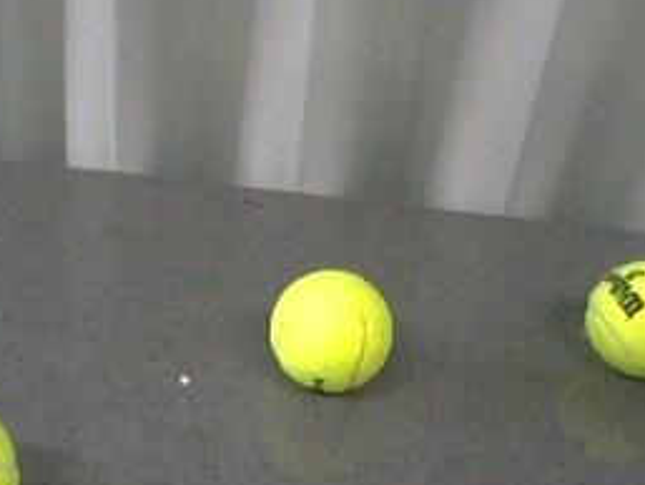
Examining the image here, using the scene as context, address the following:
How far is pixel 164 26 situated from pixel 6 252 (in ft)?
0.653

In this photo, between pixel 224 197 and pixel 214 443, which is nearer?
pixel 214 443

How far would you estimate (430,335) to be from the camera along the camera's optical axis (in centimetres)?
63.3

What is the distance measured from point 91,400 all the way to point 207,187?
0.272 metres

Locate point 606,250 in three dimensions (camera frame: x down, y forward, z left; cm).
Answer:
(0.6, 76.8, -20.0)

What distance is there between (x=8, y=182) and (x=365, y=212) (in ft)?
0.882

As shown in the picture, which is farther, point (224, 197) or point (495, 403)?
point (224, 197)

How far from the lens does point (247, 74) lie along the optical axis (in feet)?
2.397

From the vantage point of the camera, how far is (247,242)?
2.297 ft

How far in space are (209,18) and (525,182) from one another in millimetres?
261

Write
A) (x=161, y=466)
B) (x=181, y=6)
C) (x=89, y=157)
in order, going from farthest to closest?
(x=89, y=157) → (x=181, y=6) → (x=161, y=466)

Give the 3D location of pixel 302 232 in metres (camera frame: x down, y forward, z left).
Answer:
(-0.007, 0.726, 0.016)

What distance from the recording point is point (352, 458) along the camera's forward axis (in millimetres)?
522

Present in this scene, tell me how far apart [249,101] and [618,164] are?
27.4 cm

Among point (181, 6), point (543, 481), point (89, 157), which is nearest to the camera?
point (543, 481)

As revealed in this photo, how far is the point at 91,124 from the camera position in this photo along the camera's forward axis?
74.9cm

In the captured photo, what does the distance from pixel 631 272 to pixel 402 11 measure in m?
0.234

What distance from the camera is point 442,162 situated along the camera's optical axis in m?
0.763

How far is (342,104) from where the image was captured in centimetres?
74.2

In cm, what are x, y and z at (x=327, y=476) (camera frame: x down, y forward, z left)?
(11.7, 50.7, -0.2)

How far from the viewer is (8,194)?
0.717m

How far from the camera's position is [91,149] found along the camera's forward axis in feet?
2.489

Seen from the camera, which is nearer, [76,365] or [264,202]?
[76,365]
